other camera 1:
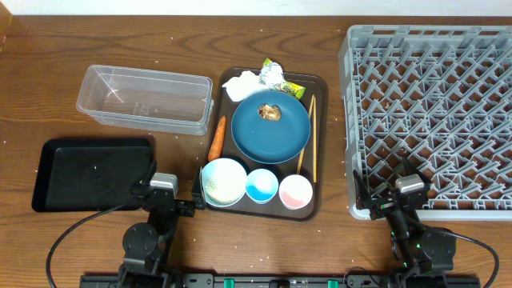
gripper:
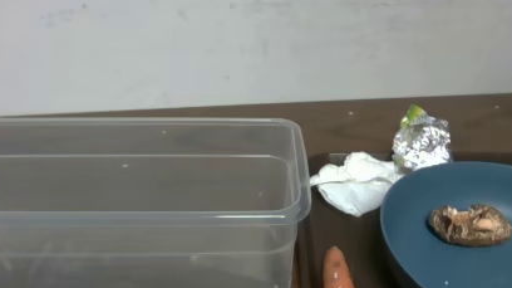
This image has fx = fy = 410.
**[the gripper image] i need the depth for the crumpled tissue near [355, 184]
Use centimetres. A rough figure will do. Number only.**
39

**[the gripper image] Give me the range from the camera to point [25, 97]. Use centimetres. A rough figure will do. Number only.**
59

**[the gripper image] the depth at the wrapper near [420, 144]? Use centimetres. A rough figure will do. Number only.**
43

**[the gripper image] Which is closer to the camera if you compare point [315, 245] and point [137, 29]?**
point [315, 245]

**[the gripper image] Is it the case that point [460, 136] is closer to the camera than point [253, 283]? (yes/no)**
no

